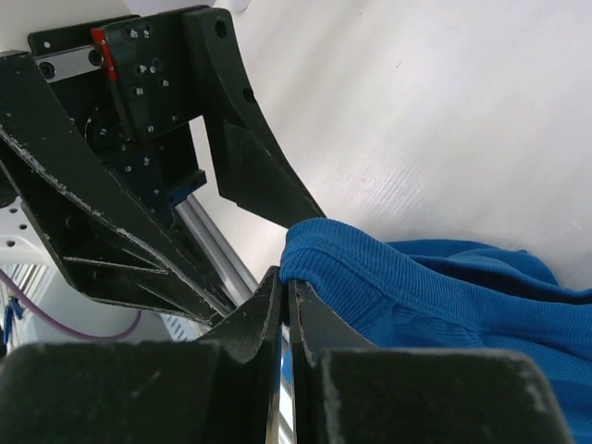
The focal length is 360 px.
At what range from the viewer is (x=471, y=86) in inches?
12.16

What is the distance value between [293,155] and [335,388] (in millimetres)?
395

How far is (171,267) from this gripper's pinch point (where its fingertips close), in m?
0.045

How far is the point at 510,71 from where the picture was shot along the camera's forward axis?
0.960ft

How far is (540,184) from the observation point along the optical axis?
269 millimetres

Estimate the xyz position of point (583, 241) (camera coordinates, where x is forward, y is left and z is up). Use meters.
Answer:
(0.249, -0.199, -0.012)

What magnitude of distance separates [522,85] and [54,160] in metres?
0.322

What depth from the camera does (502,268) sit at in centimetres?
24.0

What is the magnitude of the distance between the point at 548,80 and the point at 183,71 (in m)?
0.271

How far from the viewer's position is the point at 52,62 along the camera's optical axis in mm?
137

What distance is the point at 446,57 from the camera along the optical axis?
326mm

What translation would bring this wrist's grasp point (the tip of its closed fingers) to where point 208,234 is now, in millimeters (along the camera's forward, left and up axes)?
(333, 112, 8)

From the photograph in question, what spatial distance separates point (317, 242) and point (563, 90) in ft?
0.847

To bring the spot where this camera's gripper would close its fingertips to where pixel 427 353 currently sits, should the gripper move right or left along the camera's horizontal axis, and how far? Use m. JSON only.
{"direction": "right", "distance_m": 0.016}

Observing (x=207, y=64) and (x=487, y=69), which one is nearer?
(x=207, y=64)

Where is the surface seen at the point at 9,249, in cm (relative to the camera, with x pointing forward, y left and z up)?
(36.0, 28.8, -2.4)

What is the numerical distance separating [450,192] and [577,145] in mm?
91

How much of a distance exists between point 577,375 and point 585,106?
18.6cm

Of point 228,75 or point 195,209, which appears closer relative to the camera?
point 228,75

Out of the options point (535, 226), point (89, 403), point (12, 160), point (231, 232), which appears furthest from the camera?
point (231, 232)

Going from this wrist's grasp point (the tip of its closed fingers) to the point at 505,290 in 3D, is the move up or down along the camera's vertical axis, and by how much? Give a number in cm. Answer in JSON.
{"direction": "down", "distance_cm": 2.4}

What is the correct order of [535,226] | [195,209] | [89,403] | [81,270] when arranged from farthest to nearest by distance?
[195,209] → [535,226] → [81,270] → [89,403]

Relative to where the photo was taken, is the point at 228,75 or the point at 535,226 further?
the point at 535,226

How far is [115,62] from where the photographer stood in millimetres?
149

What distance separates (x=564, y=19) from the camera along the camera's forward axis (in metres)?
0.275

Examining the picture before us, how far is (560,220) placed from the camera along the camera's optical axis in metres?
0.258

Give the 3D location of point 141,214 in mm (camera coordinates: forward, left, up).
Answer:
(134, 57, 4)
